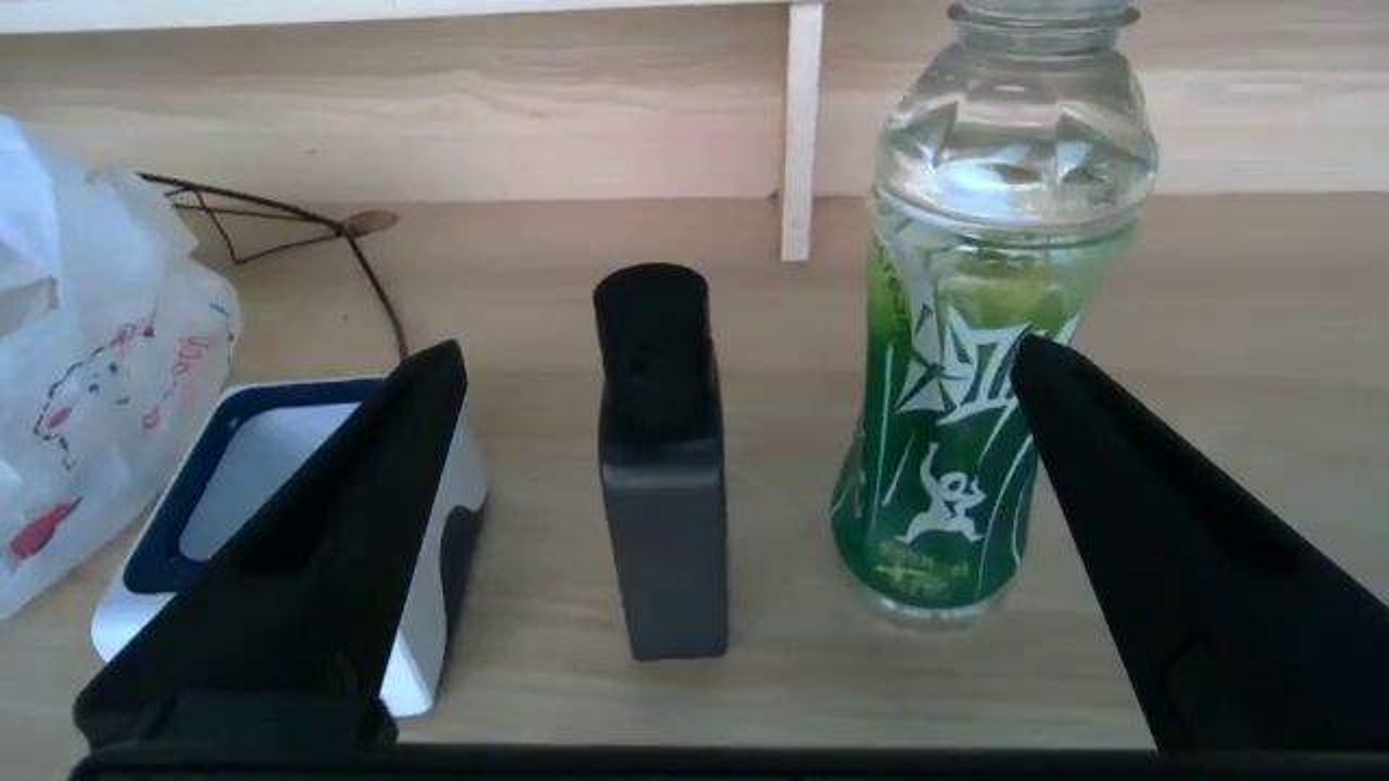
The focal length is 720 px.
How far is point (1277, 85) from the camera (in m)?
0.458
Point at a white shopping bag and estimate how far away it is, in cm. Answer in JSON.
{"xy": [118, 313], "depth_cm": 34.1}
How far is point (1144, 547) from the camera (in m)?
0.088
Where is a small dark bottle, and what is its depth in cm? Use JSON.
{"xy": [663, 411], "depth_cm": 19.4}
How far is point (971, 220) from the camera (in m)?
0.171
